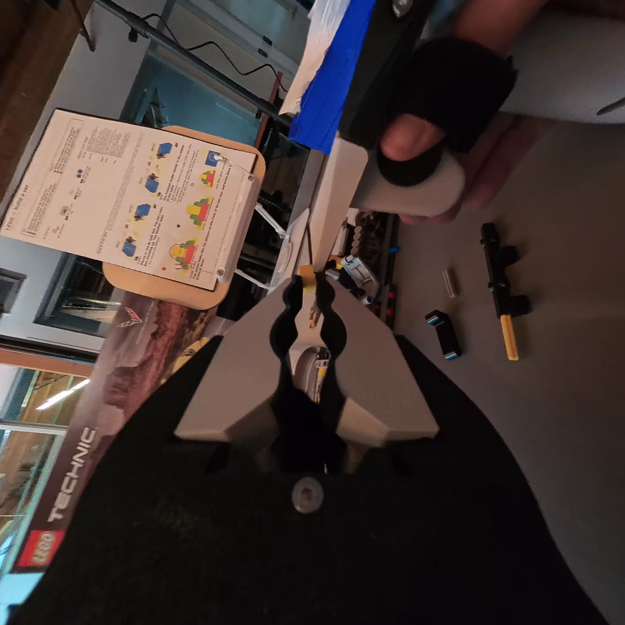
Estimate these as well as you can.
The 3D distance between the blue tape at x=324, y=94 and the spot at pixel x=132, y=208 comes to 0.40 m.
Between the blue tape at x=324, y=94 and the small yellow connector at x=307, y=274, the object deeper in the scene is the blue tape.
Of the spot at pixel x=132, y=208 and the spot at pixel x=610, y=509, the camera is closer to the spot at pixel x=610, y=509.
Judging by eye, the stand at x=142, y=202 is 0.50 m from the camera.
